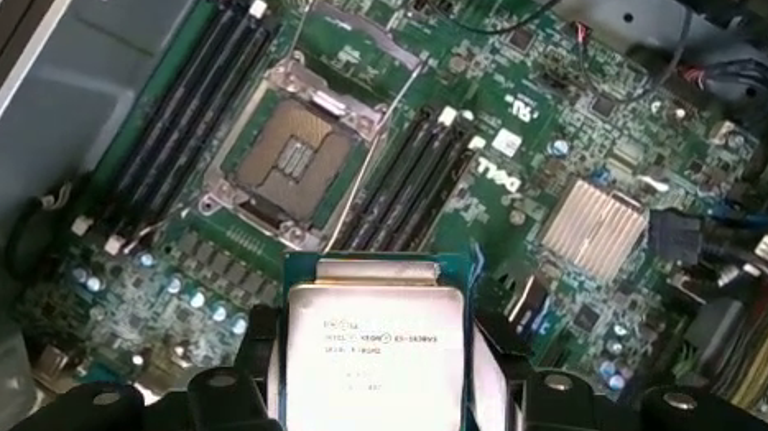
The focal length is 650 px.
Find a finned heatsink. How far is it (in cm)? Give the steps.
Position in the image: (597, 229)
Endpoints: (557, 204), (630, 252)
Apparent span = sqrt((630 - 557)^2 + (252 - 204)^2) = 87 px
True span: about 4.7 cm
Distance from the camera = focal length * true span / apparent span = 650 * 4.7 / 87 = 35.1 cm
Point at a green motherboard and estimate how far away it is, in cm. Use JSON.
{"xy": [528, 114], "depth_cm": 36.0}
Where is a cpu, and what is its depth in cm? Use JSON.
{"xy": [374, 369], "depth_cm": 13.9}
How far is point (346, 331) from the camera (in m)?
0.14
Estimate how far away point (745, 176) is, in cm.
35.5
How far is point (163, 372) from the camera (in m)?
0.36
